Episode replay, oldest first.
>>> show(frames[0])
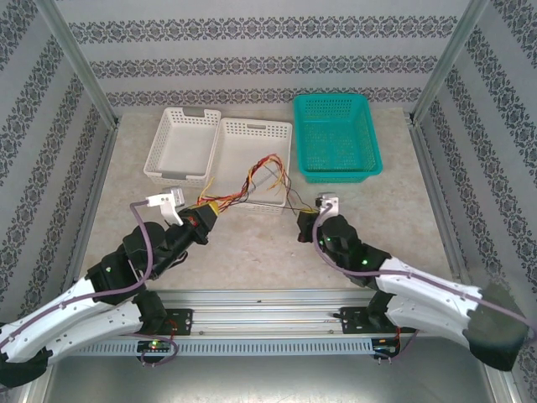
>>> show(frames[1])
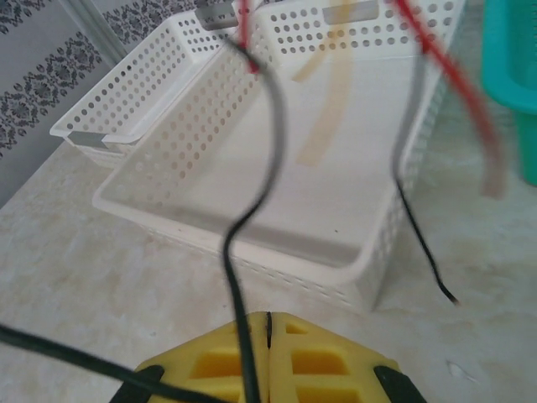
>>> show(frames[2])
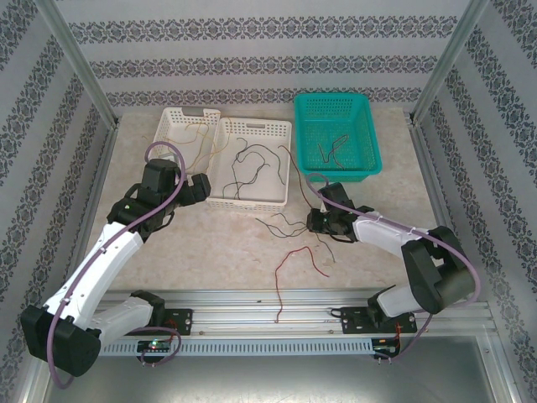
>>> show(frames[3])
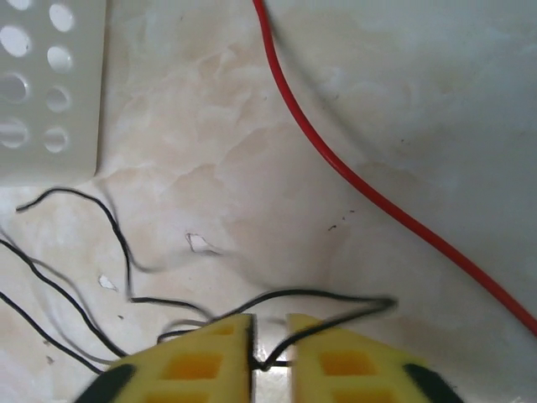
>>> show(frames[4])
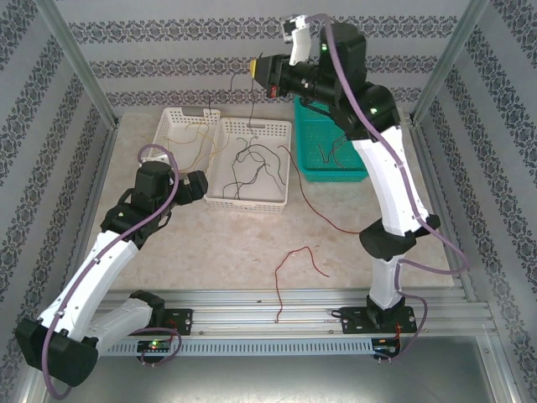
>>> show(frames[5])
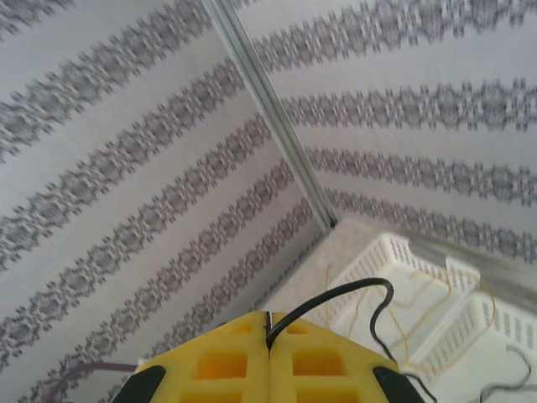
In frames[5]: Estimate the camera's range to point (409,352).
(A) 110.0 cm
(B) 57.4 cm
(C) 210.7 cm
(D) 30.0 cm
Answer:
(B) 57.4 cm
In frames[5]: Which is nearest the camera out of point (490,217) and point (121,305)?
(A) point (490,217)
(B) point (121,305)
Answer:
(A) point (490,217)
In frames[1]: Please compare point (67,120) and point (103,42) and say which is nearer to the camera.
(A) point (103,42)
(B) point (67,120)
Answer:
(B) point (67,120)
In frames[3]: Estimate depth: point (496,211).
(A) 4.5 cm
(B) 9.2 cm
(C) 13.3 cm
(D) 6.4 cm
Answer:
(B) 9.2 cm
